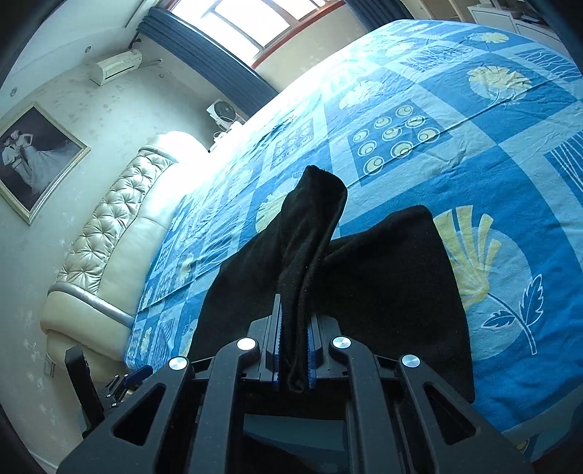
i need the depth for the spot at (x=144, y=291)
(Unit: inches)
38.2
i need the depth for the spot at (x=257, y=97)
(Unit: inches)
99.0
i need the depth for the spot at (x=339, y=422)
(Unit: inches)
5.5
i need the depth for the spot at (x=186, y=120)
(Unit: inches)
85.0
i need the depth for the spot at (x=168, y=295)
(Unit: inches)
25.7
